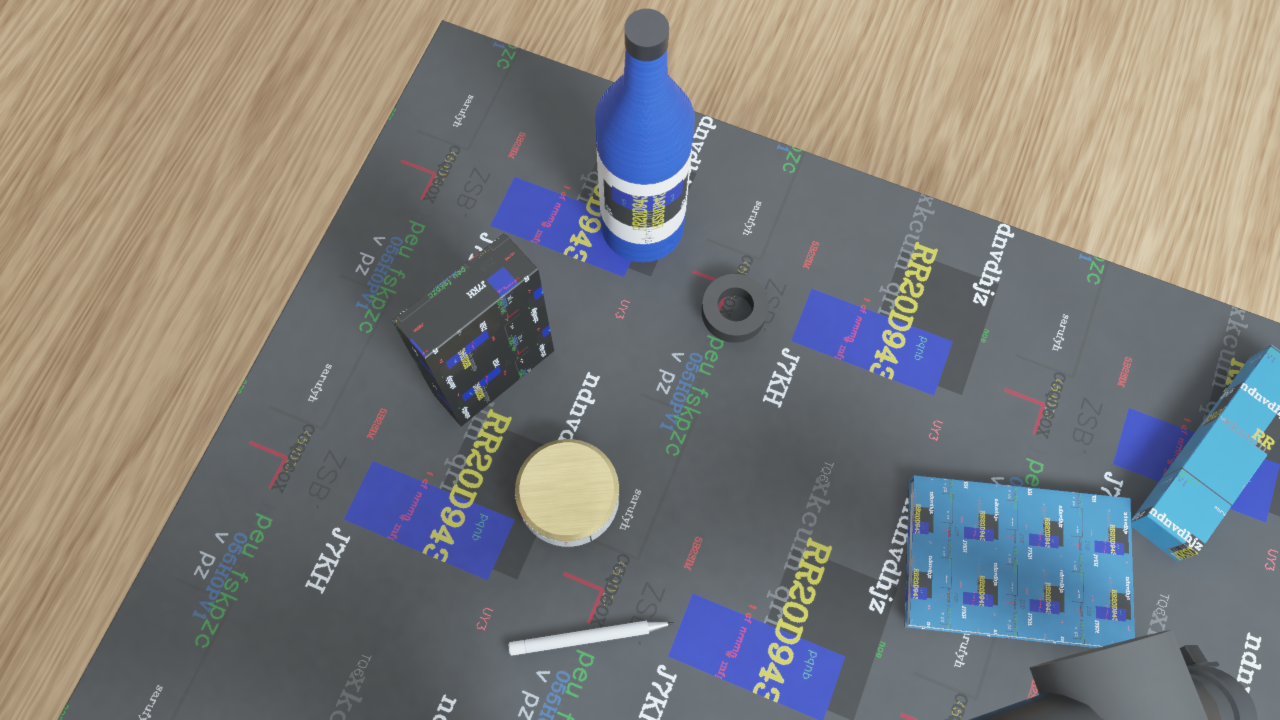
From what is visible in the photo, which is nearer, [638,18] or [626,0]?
[638,18]

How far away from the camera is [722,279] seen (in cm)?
100.1

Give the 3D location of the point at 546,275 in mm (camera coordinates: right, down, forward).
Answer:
(-84, -76, 1022)

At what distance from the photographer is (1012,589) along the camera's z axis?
0.917 metres

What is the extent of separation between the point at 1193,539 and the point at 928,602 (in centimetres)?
21.9

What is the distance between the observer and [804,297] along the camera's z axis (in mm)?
1017

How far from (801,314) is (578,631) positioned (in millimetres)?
338

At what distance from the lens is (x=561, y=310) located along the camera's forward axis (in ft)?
3.318

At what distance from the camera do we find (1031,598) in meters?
0.915

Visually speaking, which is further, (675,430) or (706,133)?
(706,133)

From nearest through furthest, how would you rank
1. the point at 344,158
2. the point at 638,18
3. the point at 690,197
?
the point at 638,18 < the point at 690,197 < the point at 344,158

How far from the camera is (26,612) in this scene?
5.467ft

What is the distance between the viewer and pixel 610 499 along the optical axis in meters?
0.921

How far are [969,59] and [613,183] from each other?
4.241 ft

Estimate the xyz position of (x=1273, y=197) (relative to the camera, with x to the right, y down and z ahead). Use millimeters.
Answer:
(1061, -272, 1900)

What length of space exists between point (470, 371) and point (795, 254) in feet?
1.070

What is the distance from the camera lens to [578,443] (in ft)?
3.072

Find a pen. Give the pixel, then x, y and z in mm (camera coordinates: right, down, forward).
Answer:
(585,637), at (-44, 223, 910)
